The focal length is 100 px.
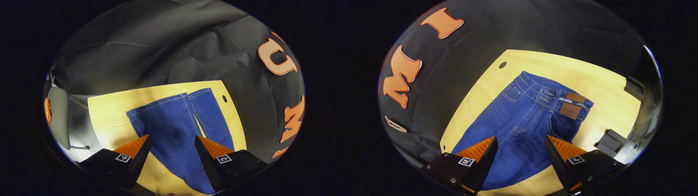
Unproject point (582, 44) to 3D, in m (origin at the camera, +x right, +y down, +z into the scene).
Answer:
(0.440, -0.443, 0.487)

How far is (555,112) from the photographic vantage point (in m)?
0.193

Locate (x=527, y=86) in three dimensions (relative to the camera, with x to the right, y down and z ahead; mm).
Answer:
(14, -42, 307)

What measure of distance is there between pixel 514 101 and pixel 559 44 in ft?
2.029

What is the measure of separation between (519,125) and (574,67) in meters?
0.262

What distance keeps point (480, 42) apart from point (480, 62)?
0.510 ft

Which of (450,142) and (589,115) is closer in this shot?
(589,115)

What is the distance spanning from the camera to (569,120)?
170mm

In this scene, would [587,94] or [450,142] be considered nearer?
[587,94]

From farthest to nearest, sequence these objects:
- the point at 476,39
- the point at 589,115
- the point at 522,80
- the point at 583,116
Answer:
the point at 476,39, the point at 522,80, the point at 589,115, the point at 583,116

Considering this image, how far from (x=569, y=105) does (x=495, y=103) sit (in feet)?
0.862

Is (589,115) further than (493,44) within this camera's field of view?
No

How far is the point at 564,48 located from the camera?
23.33 inches

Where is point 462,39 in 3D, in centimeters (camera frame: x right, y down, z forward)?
(-31.5, -35.7, 32.8)

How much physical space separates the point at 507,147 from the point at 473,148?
0.153 m

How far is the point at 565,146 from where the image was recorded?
9.8 centimetres

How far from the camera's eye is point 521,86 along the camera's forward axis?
0.325 m

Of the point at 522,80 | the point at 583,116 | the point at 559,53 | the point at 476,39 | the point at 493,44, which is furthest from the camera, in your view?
the point at 559,53

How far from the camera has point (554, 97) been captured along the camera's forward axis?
8.17 inches

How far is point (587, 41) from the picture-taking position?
43.5cm

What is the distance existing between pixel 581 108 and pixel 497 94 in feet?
1.045

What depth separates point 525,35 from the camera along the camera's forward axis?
54.0cm

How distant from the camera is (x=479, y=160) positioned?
6.8cm
